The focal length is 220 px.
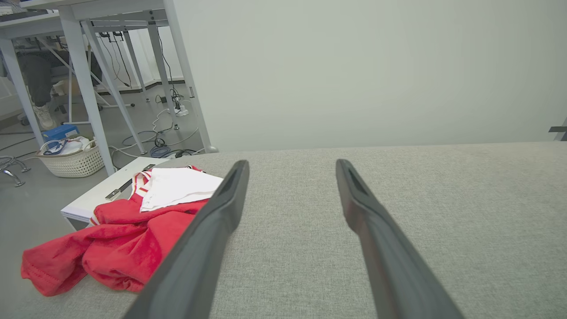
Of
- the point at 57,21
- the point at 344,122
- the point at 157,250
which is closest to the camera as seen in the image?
the point at 157,250

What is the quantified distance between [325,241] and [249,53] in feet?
1.743

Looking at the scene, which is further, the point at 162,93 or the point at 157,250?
the point at 162,93

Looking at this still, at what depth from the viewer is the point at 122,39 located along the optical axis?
1.968 meters

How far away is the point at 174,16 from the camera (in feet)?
1.856

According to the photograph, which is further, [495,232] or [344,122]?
[344,122]

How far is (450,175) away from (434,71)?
1.241 feet

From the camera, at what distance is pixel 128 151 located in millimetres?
1325

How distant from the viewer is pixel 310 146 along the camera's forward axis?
0.738 metres

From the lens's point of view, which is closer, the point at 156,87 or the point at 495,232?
the point at 495,232

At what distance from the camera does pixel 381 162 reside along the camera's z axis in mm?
399

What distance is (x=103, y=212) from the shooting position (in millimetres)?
287

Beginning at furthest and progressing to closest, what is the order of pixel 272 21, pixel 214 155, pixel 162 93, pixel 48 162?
pixel 162 93 > pixel 48 162 > pixel 272 21 > pixel 214 155

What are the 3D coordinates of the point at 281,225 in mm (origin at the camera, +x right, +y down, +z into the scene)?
(-2, 98, 288)

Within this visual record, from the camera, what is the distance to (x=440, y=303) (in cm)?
4.8

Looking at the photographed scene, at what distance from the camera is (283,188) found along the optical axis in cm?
35.2

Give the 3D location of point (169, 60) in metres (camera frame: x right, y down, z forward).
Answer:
(-1.380, -1.128, 2.625)

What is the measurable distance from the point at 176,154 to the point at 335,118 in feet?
2.844

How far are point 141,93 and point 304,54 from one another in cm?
269.0

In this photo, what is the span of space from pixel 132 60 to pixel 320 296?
260.4 cm

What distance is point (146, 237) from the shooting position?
249 mm

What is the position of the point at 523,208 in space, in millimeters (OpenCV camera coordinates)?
(329, 76, 277)

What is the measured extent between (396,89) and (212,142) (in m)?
0.615
